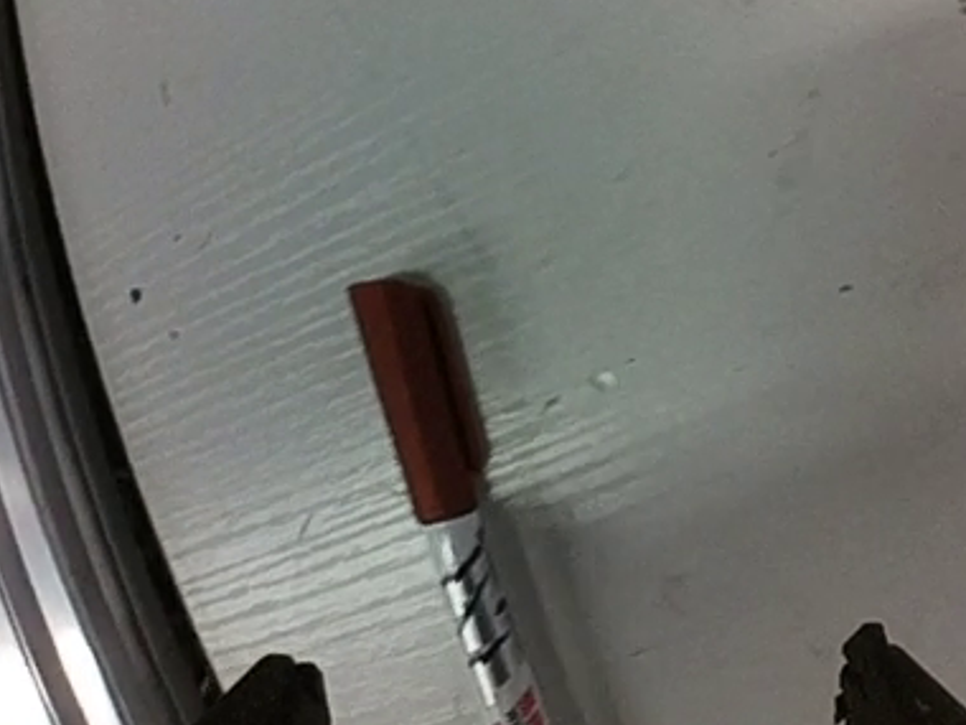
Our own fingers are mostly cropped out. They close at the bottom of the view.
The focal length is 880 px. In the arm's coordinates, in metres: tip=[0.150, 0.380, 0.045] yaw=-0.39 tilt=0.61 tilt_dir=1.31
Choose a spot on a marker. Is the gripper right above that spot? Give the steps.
Marker: pixel (410, 342)
Where the gripper would land: (614, 602)
Offset right in the picture ~ -0.034 m
Offset up in the picture ~ 0.046 m
Picture right, in the arm's axes = (cos(yaw), sin(yaw)) = (cos(-0.39), sin(-0.39)) = (0.925, -0.380)
Picture up, in the arm's axes = (-sin(yaw), cos(yaw)) = (0.380, 0.925)
Move = offset right * picture right + offset up * picture up = -0.034 * (0.925, -0.380) + 0.046 * (0.380, 0.925) = (-0.014, 0.055) m
Goal = tip + move = (0.150, 0.380) + (-0.014, 0.055) = (0.136, 0.435) m
Distance to move = sqrt((-0.014)**2 + 0.055**2) = 0.057 m
Lined up (within 0.02 m)? 0.057 >= 0.02, so no
